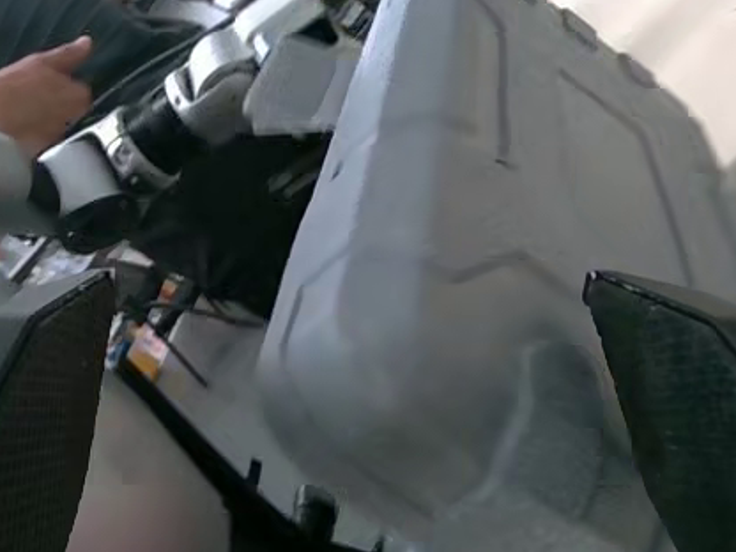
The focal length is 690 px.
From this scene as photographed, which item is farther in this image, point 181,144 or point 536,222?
point 181,144

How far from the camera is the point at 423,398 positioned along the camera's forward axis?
0.298ft

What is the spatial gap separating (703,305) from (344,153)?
0.08m

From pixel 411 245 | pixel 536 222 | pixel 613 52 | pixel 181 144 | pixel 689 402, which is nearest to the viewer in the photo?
pixel 689 402

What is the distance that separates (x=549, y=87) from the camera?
0.578 feet

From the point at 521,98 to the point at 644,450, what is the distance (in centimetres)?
9.3

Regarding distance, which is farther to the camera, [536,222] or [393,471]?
[536,222]

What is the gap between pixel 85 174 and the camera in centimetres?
40.0

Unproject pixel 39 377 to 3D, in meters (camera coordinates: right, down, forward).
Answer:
(-0.036, 0.011, 0.072)

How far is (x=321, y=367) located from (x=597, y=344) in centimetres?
4.4

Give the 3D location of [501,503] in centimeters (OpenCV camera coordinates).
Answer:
(1.7, 3.0, 9.5)

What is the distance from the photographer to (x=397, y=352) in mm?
91

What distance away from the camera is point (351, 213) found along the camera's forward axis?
0.365 ft

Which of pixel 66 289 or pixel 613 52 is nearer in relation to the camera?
pixel 66 289

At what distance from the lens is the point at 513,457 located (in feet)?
0.31

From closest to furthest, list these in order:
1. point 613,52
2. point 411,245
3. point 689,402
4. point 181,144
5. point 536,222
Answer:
point 689,402 < point 411,245 < point 536,222 < point 613,52 < point 181,144

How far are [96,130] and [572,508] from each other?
39.1 cm

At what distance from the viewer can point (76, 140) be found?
40.5cm

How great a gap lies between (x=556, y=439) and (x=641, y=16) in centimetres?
36.2

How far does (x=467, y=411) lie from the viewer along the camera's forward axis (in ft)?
0.31

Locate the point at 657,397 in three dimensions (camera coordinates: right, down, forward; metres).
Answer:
(0.035, 0.014, 0.087)

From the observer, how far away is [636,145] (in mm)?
192

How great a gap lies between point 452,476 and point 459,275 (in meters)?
0.03
